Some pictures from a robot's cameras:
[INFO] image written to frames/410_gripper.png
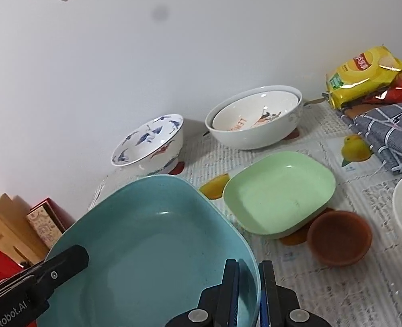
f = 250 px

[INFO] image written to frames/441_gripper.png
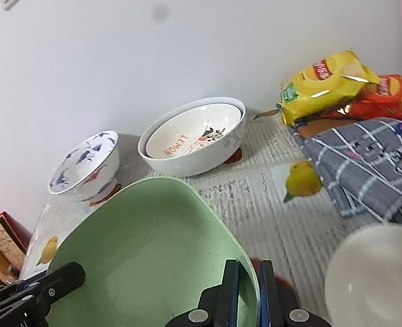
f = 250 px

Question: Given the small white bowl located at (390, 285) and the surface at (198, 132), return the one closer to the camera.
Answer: the small white bowl located at (390, 285)

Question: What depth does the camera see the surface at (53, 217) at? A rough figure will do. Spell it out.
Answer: four hundred ninety-nine millimetres

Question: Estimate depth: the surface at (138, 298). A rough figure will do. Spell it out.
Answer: one hundred forty-four millimetres

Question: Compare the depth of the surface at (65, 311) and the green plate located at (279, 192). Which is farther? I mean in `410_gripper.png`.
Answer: the green plate located at (279, 192)

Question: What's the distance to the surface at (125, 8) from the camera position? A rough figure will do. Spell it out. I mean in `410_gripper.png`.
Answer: four hundred sixty-five millimetres

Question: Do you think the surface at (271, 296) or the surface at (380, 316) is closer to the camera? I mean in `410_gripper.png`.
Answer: the surface at (271, 296)

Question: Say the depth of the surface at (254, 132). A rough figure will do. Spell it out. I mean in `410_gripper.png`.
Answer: four hundred two millimetres

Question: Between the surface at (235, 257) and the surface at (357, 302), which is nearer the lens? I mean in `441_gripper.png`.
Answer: the surface at (235, 257)

